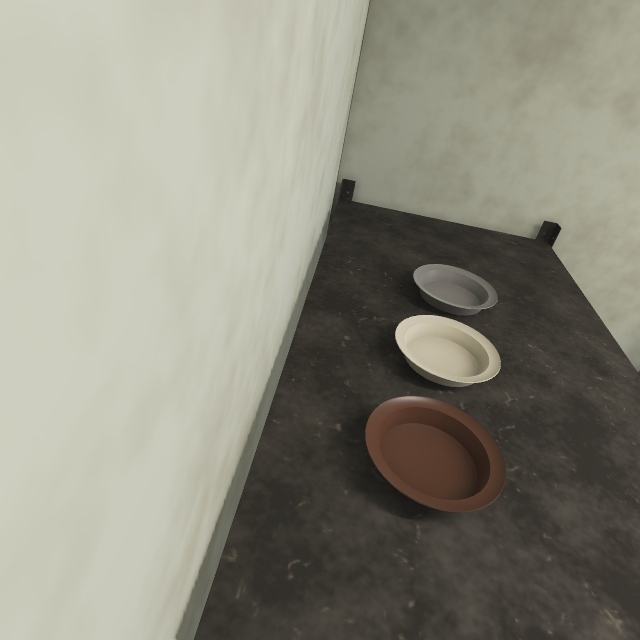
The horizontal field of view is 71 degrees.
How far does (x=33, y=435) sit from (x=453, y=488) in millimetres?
557

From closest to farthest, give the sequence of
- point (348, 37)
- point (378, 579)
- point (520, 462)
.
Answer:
point (378, 579), point (520, 462), point (348, 37)

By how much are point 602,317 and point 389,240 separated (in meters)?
0.899

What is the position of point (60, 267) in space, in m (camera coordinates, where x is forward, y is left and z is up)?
(0.133, 0.077, 0.016)

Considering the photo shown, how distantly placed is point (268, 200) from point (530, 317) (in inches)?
31.22

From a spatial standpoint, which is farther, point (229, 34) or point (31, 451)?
point (229, 34)

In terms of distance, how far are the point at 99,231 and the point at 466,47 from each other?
135.3 cm

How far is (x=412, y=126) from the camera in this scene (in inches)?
52.48

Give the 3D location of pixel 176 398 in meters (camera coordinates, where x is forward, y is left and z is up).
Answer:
(0.272, 0.087, -0.047)

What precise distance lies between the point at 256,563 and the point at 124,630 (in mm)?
225

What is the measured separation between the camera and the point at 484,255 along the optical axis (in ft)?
4.130

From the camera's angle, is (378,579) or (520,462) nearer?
(378,579)

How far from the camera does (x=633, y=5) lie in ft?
3.651

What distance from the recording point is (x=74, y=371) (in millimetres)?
153

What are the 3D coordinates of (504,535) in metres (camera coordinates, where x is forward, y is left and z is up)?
(0.551, -0.226, -0.264)

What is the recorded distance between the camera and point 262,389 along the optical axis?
27.18 inches

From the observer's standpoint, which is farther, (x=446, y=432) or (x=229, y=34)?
(x=446, y=432)

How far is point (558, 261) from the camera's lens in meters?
1.312

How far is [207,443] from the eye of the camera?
0.385 meters

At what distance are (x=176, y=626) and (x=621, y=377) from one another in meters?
0.867

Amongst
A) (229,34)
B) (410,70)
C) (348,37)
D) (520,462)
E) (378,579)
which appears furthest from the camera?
(410,70)

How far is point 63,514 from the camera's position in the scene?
16.7cm

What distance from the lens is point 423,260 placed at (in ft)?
3.825
